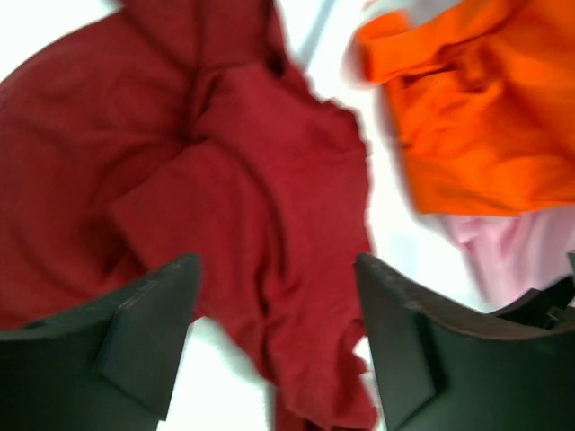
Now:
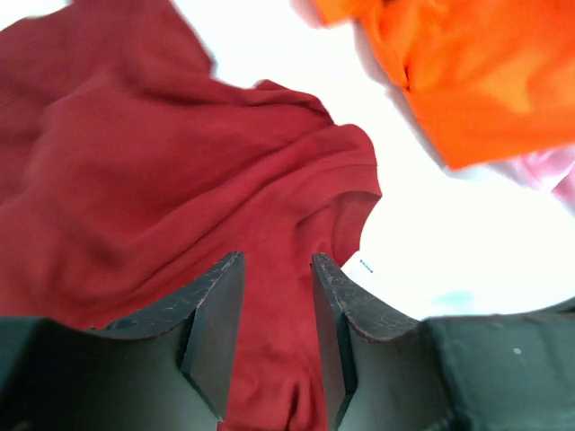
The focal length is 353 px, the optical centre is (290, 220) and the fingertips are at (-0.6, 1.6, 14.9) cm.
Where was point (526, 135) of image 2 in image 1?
[471, 203]
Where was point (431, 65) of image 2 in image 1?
[427, 138]
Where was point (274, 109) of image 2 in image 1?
[336, 119]
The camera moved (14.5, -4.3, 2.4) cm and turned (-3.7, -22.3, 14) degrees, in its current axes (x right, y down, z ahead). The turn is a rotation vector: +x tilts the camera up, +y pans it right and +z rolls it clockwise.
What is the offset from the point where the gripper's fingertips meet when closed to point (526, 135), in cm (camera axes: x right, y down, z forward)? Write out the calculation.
Same point in image 1: (471, 203)
Lens distortion: small
With the camera's turn undone = (471, 203) rotated by (3.7, 22.3, -14) degrees = (686, 89)
Parallax in x = 686 - 526 = 160 px
Pixels from centre = 686 - 290 = 396 px
Depth = (focal length × move right - pixels from centre × move ahead) / parallax = (353 × 14.5 - 396 × 2.4) / 160 = (5118.5 - 950.4) / 160 = 4168.1 / 160 = 26.1 cm
Right of the camera ≈ 17.7 cm
Down from the camera ≈ -6.4 cm
From the fingertips = (right, down, depth) - fingertips = (17.7, -6.4, 26.1) - (-0.6, 1.6, 14.9) = (18.3, -8.0, 11.2) cm
Between the fingers? no
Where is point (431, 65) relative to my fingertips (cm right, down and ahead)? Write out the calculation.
Same point in image 1: (427, 138)
Lens distortion: small
With the camera's turn undone = (427, 138) rotated by (3.7, 22.3, -14) degrees = (591, 27)
Parallax in x = 591 - 431 = 160 px
Pixels from centre = 591 - 290 = 301 px
Depth = (focal length × move right - pixels from centre × move ahead) / parallax = (353 × 14.5 - 301 × 2.4) / 160 = (5118.5 - 722.4) / 160 = 4396.1 / 160 = 27.5 cm
Right of the camera ≈ 11.2 cm
Down from the camera ≈ -12.2 cm
From the fingertips = (right, down, depth) - fingertips = (11.2, -12.2, 27.5) - (-0.6, 1.6, 14.9) = (11.8, -13.8, 12.6) cm
Between the fingers? no
